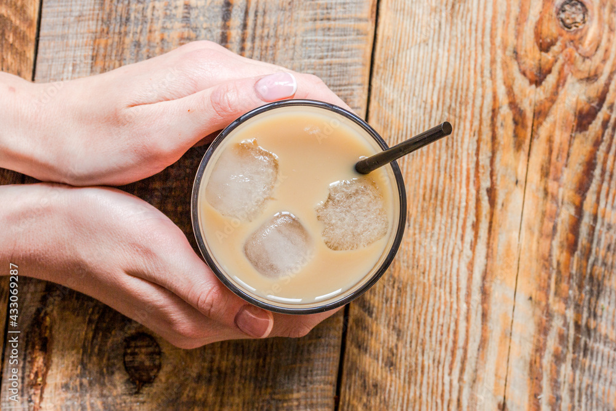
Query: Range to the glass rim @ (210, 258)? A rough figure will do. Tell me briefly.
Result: Roughly 285 mm.
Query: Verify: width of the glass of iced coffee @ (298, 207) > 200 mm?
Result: nope
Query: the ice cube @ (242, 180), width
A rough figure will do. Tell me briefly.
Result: 27 mm wide.
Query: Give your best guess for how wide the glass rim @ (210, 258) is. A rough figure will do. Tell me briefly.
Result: Probably around 90 mm.
